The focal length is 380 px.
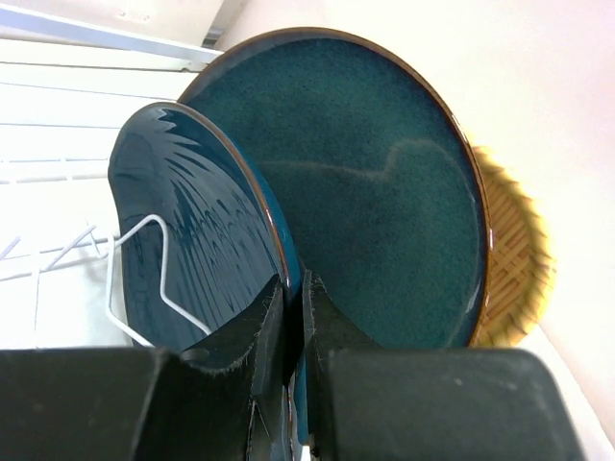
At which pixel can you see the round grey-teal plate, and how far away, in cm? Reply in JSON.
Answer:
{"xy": [375, 192], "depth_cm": 18.3}

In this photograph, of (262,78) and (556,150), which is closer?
(262,78)

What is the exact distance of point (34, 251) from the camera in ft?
0.753

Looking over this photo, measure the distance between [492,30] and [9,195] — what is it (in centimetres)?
36.2

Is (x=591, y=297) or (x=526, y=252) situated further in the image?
(x=591, y=297)

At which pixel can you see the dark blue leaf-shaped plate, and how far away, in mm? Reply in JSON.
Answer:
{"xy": [193, 231], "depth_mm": 178}

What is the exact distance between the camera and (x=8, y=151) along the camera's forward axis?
0.245m

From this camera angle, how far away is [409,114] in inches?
6.30

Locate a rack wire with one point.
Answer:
(164, 252)

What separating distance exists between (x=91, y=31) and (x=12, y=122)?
11.6 cm

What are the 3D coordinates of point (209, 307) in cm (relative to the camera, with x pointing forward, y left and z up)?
(17.8, 4.7, -3.5)

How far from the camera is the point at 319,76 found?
184 millimetres

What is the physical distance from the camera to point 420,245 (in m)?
0.166

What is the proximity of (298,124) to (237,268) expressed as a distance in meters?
0.087

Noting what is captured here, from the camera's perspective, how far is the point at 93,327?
0.233 metres

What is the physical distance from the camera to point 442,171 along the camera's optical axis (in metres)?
0.155

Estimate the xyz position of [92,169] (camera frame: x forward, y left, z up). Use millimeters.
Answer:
(277, 160, 47)

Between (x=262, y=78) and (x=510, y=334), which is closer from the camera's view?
(x=510, y=334)

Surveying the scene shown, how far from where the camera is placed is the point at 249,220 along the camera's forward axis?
0.502ft

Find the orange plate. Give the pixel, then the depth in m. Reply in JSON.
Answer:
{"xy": [518, 259], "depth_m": 0.177}

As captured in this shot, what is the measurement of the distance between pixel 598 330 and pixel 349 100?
296 mm
